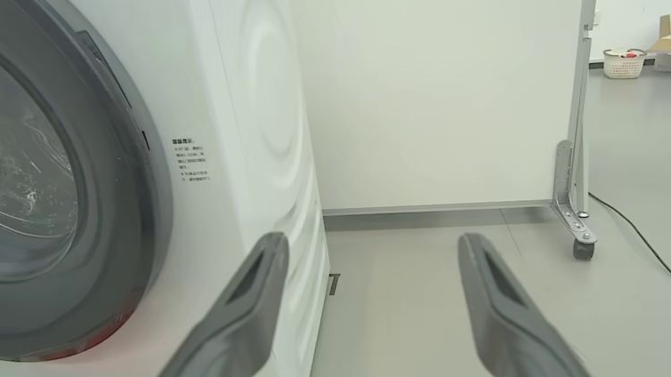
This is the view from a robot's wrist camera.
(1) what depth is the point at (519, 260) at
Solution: Approximately 97.9 cm.
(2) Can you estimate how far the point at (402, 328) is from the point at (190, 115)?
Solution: I get 58.6 cm.
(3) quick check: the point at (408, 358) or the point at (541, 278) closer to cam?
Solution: The point at (408, 358), by the look of it.
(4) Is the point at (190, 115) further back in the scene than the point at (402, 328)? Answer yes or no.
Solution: No
